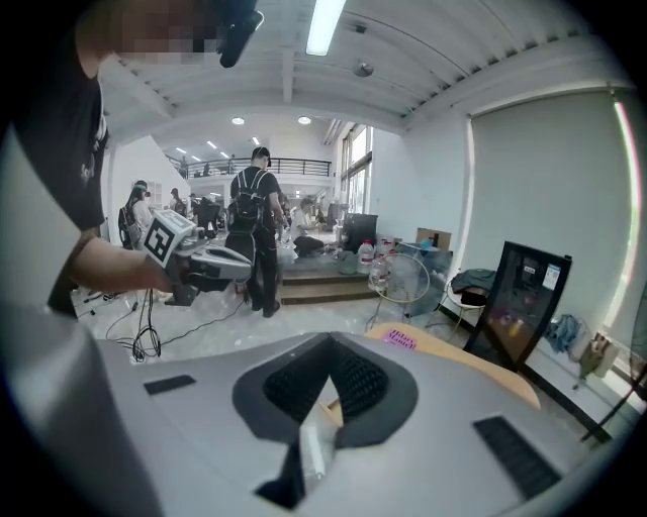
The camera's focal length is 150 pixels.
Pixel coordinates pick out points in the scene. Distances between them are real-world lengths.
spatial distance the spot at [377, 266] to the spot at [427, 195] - 1.27 meters.
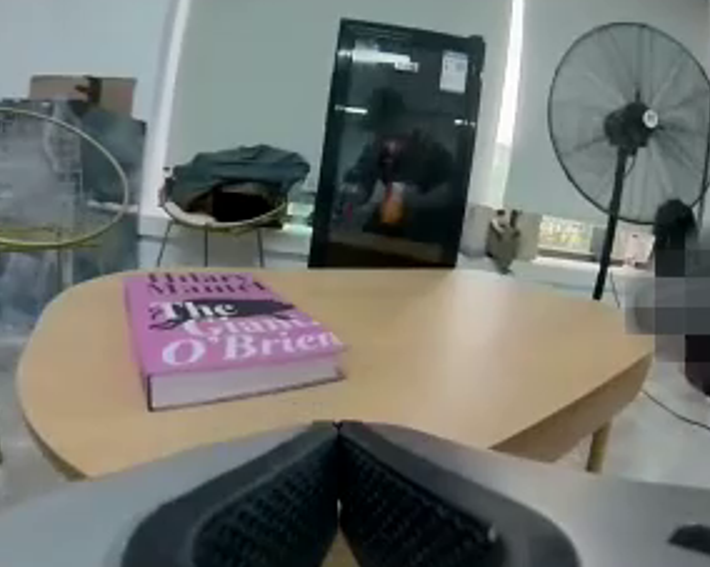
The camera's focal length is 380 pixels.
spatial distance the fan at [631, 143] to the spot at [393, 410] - 1.56 meters.
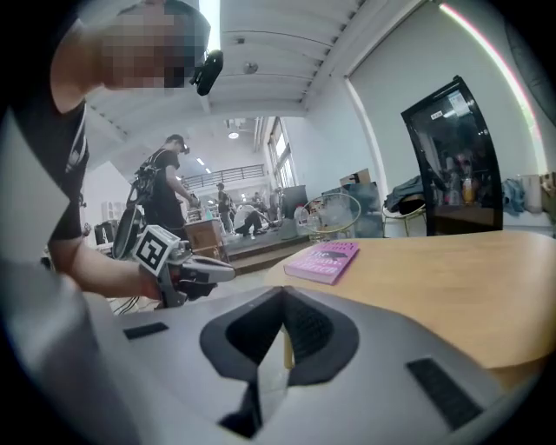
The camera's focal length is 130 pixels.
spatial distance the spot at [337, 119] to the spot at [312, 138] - 0.86 meters.
